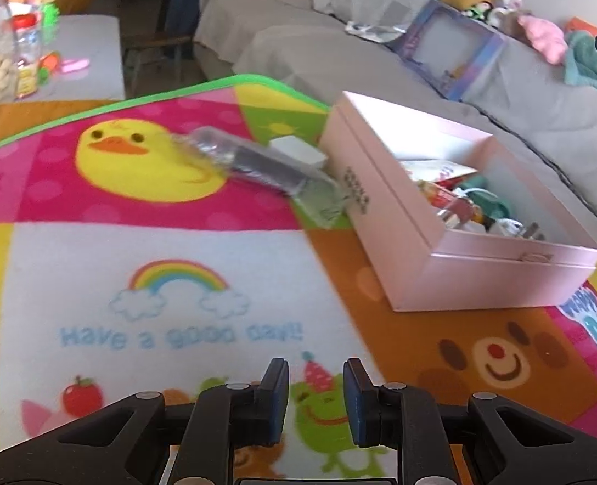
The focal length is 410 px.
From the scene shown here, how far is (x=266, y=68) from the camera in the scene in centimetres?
108.5

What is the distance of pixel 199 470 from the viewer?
6.2 centimetres

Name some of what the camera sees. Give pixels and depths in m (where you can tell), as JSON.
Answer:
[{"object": "clear wrapper", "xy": [258, 165]}, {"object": "colourful play mat", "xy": [148, 291], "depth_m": 0.205}, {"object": "small white block", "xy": [299, 151]}, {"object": "pink open box", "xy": [450, 258], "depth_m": 0.228}]

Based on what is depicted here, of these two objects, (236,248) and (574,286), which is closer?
(236,248)

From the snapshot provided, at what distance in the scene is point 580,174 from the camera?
2.860 feet

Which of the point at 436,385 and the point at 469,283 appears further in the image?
the point at 469,283

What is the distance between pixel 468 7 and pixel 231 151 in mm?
1381

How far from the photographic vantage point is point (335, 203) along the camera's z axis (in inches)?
11.39

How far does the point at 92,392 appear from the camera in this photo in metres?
0.153

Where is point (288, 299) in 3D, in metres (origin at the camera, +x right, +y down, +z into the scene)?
(-0.006, 0.033, 0.235)

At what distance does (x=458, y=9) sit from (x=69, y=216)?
151.3cm

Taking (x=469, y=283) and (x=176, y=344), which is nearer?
(x=176, y=344)

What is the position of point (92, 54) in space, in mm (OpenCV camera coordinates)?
(-474, -438, 788)

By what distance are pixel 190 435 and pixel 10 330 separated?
5.63 inches

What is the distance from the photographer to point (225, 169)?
30.3cm

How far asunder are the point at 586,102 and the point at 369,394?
1.122 meters

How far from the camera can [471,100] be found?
1188mm

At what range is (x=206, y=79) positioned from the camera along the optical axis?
1.756 metres
